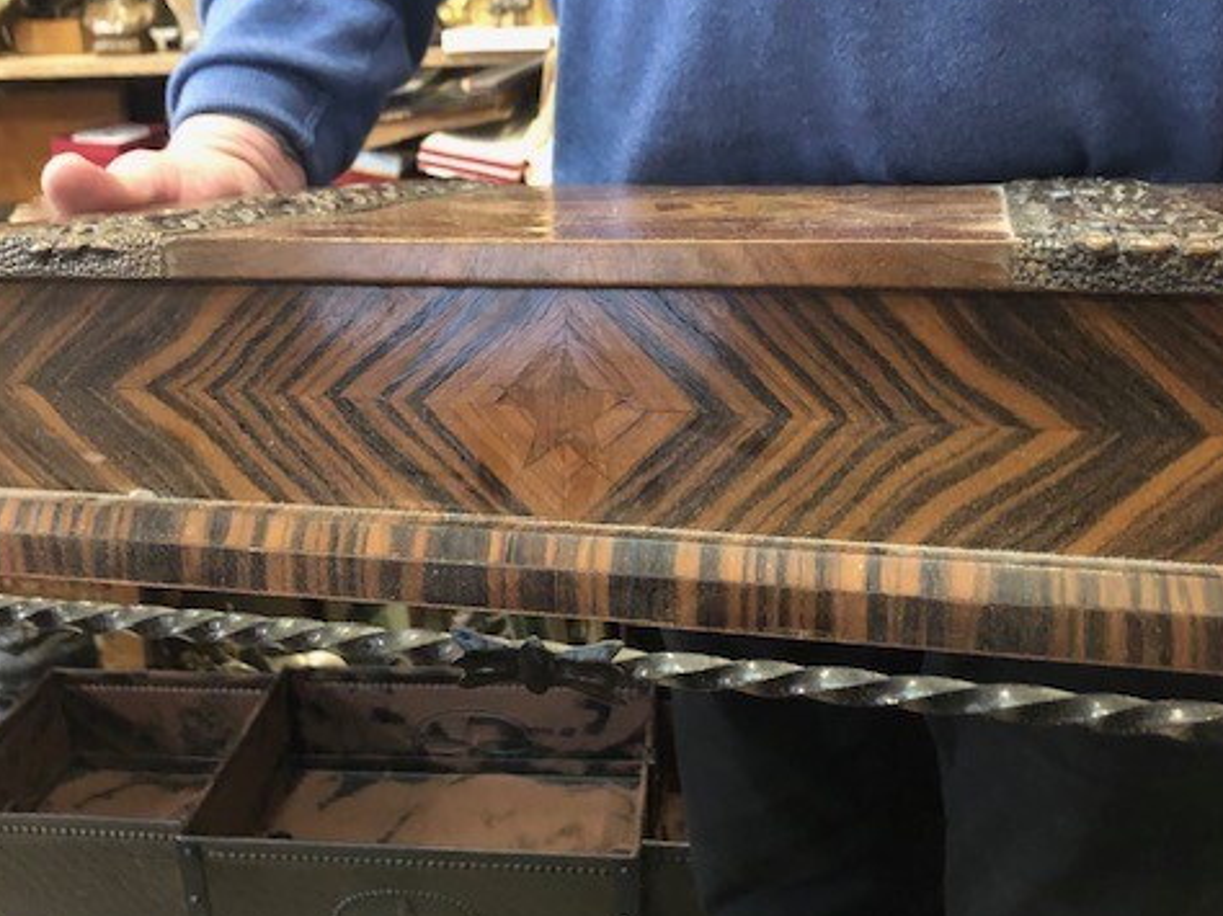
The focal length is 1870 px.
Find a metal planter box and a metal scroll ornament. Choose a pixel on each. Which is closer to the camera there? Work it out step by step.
Metal planter box: at (432, 834), depth: about 100.5 cm
Metal scroll ornament: at (1141, 241), depth: about 50.3 cm
Comparison: 50.3 < 100.5
Closer: metal scroll ornament
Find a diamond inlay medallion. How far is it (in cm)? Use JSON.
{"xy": [561, 408], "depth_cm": 54.6}
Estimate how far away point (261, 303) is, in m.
0.556
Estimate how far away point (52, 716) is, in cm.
108.9
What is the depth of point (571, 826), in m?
1.007
